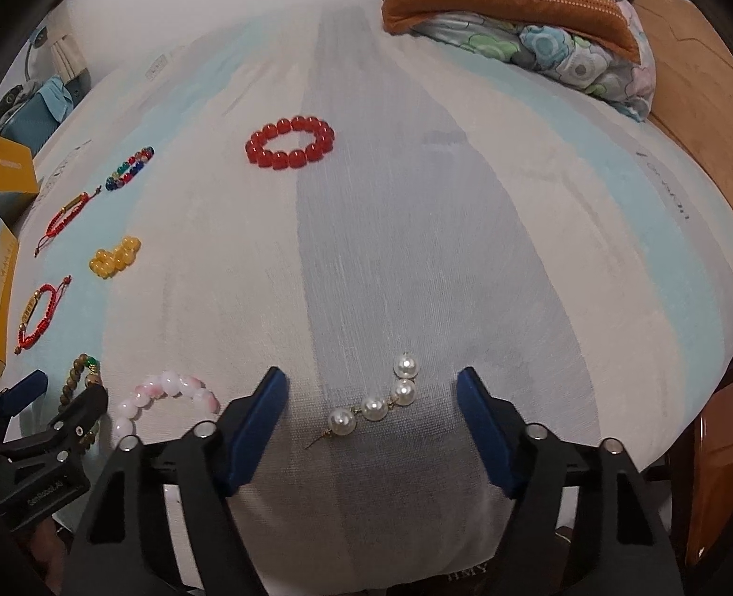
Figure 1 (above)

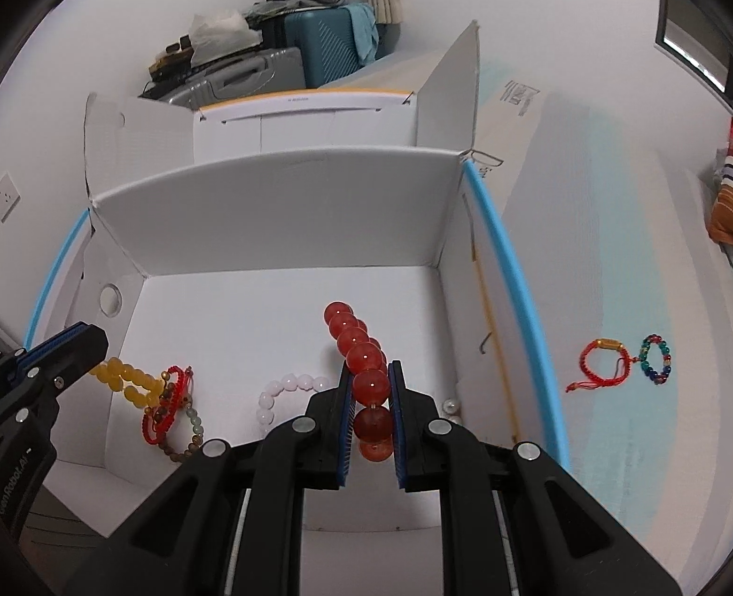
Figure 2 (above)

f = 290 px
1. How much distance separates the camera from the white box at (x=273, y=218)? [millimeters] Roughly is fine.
217 millimetres
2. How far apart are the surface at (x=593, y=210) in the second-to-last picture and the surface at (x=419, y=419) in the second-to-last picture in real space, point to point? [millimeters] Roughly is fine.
232 millimetres
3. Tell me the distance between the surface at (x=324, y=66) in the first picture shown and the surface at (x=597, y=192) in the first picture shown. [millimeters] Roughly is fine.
423 millimetres
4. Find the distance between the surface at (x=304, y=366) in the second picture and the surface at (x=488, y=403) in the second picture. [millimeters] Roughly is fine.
138 millimetres
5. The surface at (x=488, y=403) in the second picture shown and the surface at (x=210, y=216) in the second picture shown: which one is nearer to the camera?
The surface at (x=488, y=403) in the second picture shown
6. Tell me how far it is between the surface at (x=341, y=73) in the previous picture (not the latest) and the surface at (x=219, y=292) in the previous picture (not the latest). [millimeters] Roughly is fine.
368 millimetres
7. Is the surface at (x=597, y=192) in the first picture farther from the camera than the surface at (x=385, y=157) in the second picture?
Yes
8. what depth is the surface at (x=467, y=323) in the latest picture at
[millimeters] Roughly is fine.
187 millimetres
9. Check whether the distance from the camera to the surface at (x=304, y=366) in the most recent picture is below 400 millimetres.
Yes
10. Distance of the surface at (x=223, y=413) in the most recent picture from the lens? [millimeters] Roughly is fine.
195 millimetres
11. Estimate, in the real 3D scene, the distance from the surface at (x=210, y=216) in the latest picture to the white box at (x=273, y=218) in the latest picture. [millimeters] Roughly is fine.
56 millimetres
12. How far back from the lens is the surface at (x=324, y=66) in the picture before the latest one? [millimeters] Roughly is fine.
350 millimetres
